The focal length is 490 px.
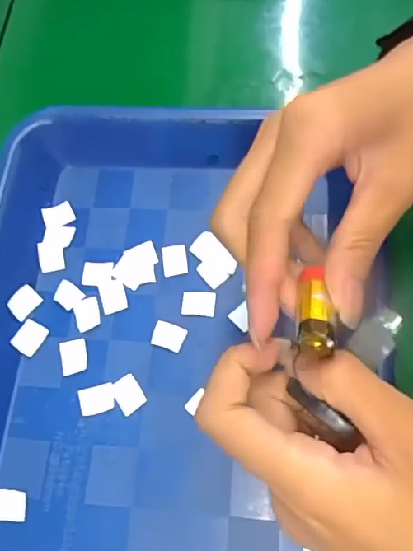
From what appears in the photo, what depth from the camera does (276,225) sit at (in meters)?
0.183

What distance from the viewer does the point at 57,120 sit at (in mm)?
337

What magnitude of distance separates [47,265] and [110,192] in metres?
0.067

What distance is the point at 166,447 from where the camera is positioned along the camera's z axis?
295 millimetres

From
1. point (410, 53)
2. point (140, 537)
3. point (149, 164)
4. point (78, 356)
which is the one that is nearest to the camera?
point (410, 53)

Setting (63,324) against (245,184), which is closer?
(245,184)

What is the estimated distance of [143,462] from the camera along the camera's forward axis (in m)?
0.294

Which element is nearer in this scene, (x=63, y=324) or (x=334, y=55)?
(x=63, y=324)

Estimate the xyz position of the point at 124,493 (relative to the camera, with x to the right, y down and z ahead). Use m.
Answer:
(-0.046, 0.123, 0.291)

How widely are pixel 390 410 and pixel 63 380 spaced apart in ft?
0.672

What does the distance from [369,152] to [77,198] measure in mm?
225

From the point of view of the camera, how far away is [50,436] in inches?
12.00

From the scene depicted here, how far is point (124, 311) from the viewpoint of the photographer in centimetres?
32.3

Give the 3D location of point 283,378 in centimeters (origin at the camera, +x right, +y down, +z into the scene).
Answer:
(3.3, 4.4, 21.3)

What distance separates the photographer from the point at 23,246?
0.331 meters

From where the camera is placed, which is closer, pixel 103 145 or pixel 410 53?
pixel 410 53

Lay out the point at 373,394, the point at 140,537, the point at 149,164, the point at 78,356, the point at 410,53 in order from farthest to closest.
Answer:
the point at 149,164
the point at 78,356
the point at 140,537
the point at 410,53
the point at 373,394

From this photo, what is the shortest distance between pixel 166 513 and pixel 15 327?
0.473ft

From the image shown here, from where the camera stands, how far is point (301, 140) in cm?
17.8

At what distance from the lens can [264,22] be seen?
1.262 ft

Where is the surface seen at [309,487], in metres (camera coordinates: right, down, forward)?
(0.035, 0.072, 0.172)

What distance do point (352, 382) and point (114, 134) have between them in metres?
0.239

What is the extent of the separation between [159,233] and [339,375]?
0.600ft
